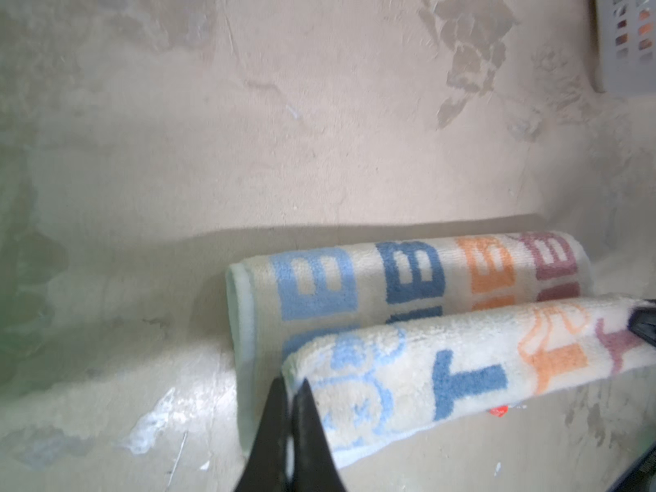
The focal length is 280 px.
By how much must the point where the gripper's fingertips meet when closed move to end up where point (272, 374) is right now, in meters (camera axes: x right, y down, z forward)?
(-0.011, 0.003, 0.023)

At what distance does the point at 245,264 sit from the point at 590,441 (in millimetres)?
392

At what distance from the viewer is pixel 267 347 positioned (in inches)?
4.59

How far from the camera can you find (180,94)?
119mm

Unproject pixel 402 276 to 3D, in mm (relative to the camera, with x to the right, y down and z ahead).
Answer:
(39, 15, 157)

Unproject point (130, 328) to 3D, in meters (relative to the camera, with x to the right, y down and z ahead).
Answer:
(-0.088, 0.035, 0.113)

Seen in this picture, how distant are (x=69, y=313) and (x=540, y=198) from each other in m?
0.333

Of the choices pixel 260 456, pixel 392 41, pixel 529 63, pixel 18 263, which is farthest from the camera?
pixel 529 63

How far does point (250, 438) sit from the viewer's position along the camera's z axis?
0.117 metres

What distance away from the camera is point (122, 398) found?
11.3cm

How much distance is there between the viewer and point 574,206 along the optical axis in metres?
0.286

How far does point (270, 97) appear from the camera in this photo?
0.459ft

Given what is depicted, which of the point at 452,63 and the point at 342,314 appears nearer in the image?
the point at 342,314

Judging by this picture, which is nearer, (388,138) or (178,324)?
(178,324)

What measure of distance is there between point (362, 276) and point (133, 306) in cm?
10.8

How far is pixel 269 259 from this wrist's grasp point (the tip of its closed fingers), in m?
0.054

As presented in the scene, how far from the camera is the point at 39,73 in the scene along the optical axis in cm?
9.3

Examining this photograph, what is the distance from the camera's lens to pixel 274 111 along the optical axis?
14.1cm

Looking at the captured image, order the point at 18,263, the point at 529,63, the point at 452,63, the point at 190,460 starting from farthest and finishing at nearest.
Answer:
the point at 529,63, the point at 452,63, the point at 190,460, the point at 18,263

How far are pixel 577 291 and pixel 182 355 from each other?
0.888ft

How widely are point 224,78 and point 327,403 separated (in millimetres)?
142

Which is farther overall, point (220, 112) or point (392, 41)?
point (392, 41)

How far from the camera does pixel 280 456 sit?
0.063 m

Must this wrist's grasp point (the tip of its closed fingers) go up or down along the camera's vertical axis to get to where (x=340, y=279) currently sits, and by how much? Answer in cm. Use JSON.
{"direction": "up", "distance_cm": 3.3}

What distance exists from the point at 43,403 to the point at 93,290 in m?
0.045

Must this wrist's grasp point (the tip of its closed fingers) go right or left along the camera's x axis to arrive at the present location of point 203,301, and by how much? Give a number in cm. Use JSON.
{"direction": "left", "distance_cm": 4.8}

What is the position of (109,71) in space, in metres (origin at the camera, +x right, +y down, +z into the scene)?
(-0.094, -0.070, 0.105)
